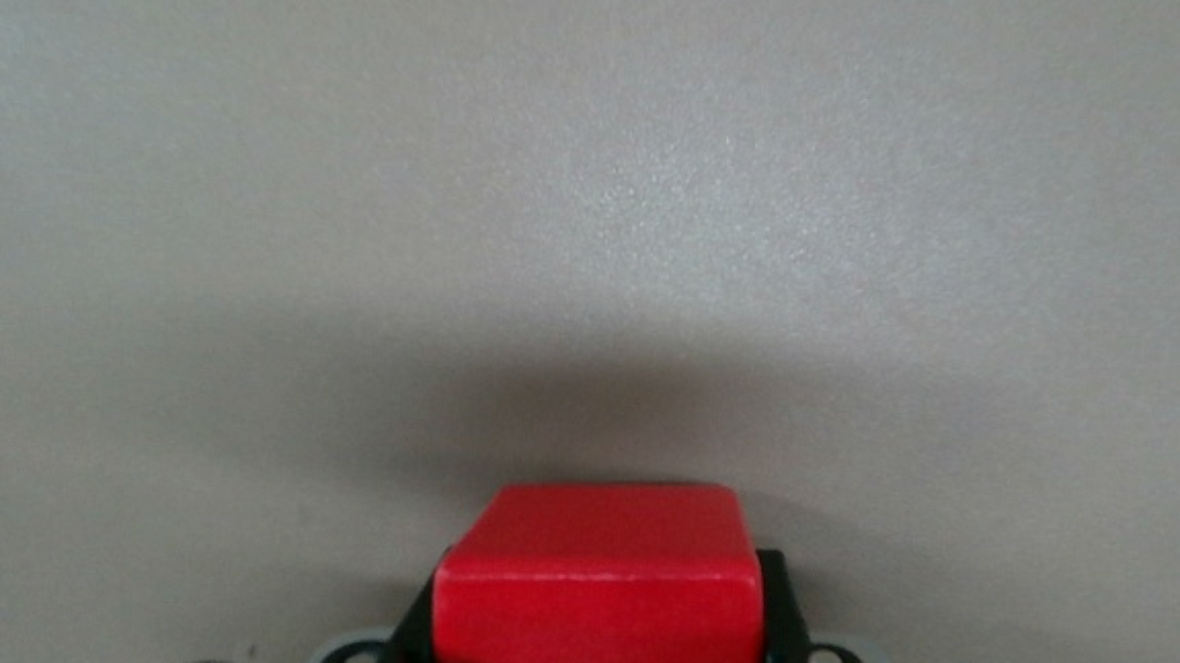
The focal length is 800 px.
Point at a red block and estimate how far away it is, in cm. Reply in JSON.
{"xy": [600, 608], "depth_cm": 11.9}
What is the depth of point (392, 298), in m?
0.171
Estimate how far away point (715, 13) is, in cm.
17.0
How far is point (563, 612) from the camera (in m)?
0.119
